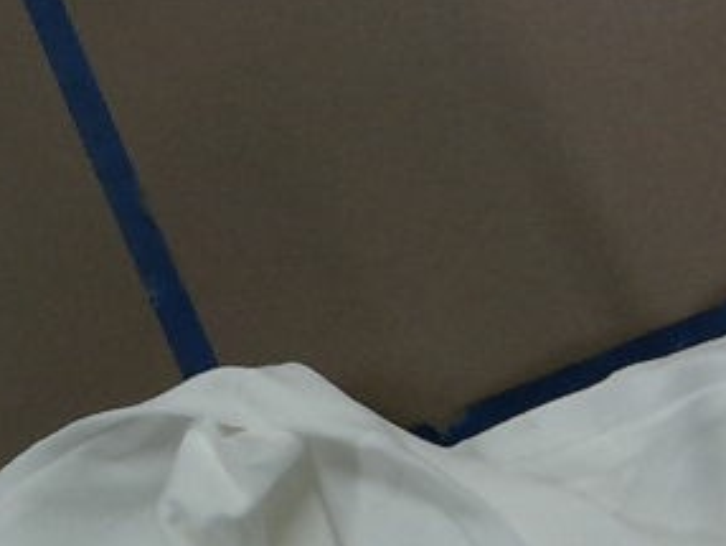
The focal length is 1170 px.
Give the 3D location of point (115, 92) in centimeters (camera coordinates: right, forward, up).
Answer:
(-6.5, 30.4, 4.8)

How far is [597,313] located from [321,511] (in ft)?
0.27

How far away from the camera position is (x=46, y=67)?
0.31 meters

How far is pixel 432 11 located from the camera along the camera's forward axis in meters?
0.29

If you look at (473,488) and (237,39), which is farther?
(237,39)

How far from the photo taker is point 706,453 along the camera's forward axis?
0.28 metres

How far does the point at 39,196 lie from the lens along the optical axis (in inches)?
12.03

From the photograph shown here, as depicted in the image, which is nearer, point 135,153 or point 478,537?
point 478,537

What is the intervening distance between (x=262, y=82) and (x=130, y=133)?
37 mm

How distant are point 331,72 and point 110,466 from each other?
0.12 meters

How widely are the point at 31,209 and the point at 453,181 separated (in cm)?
11.1

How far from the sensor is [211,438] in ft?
0.92

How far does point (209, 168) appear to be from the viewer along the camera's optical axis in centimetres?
29.9

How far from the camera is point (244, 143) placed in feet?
0.98

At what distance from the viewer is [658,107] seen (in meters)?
0.28

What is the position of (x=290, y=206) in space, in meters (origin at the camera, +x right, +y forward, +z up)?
(-0.018, 0.296, 0.017)

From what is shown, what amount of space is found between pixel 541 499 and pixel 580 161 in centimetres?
8.0

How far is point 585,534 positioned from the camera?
278 millimetres

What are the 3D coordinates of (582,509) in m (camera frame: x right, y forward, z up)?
(0.050, 0.279, -0.054)

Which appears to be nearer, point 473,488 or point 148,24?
point 473,488

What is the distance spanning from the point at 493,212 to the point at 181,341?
0.08 m
